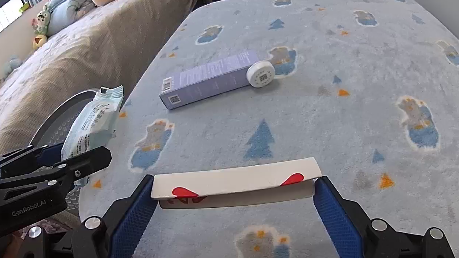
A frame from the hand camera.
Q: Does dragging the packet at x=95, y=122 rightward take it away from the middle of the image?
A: No.
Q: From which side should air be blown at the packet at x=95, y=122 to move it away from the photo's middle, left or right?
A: Right.
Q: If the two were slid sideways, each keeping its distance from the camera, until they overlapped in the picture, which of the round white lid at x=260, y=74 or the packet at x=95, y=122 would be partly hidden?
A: The round white lid.
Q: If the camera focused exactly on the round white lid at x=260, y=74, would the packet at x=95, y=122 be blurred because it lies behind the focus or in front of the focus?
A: In front of the focus.
